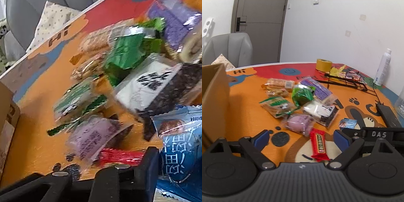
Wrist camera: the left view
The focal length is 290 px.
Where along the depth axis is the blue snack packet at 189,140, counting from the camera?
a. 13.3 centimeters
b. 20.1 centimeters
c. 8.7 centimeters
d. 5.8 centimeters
a.
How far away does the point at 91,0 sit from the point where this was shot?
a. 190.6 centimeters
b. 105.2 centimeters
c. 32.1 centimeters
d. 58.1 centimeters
b.
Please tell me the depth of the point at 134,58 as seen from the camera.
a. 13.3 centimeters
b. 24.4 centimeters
b.
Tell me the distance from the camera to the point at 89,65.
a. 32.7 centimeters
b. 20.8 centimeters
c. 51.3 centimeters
a.
